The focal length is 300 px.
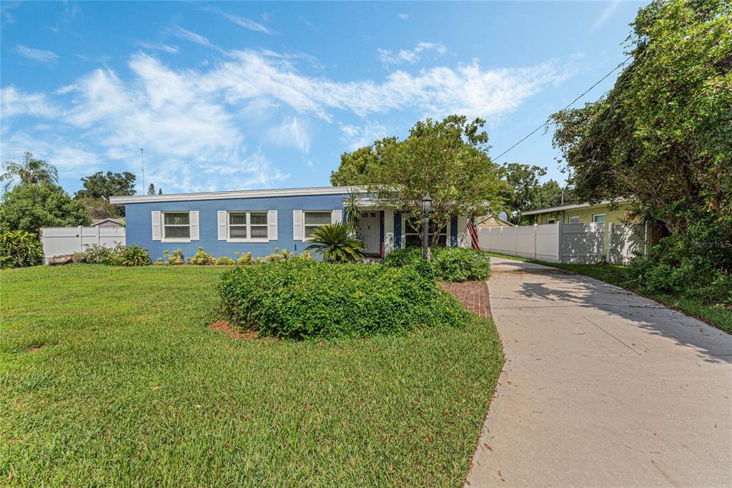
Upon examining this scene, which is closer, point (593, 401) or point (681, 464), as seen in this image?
point (681, 464)

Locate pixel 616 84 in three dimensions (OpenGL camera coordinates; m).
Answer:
(6.31, 4.03, -7.62)

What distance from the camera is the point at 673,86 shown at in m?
5.54

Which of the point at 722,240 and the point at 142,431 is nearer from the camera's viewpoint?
the point at 142,431

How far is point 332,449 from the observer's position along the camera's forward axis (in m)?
1.98

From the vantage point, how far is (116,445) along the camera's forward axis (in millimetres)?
2053

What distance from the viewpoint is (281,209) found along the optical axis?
12.1 m

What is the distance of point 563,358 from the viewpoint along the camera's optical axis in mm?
3441

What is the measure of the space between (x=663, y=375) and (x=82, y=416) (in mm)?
5237

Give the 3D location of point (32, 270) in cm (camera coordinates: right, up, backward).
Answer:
(-1130, -91, -1025)

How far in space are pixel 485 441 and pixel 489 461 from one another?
182mm

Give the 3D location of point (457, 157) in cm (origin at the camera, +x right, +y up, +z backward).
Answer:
(238, 225, -790)

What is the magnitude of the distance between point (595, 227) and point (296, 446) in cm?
1433

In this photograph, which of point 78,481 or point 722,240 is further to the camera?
point 722,240

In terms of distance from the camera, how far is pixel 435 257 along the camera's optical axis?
8391mm

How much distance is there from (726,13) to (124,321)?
11.8 metres

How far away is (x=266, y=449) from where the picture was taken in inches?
78.2

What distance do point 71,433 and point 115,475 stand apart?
0.72 meters

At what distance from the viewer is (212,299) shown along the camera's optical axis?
6062 mm

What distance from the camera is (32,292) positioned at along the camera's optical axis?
22.2 feet

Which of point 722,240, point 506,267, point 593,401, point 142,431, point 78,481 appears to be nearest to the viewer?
point 78,481

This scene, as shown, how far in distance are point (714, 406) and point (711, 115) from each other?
4.88 metres

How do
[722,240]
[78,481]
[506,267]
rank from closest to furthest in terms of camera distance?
[78,481]
[722,240]
[506,267]
